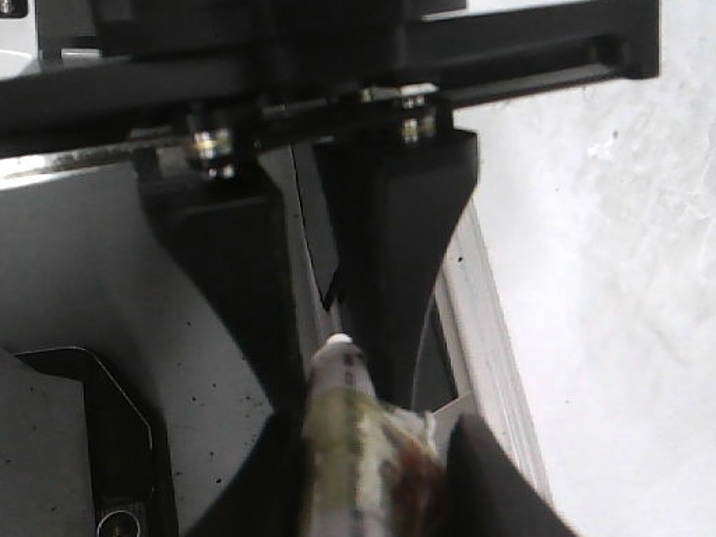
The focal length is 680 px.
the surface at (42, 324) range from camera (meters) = 1.087
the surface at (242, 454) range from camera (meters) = 1.070
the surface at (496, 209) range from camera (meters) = 0.289
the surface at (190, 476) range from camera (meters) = 1.038
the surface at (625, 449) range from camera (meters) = 0.241
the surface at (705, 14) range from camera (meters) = 0.255
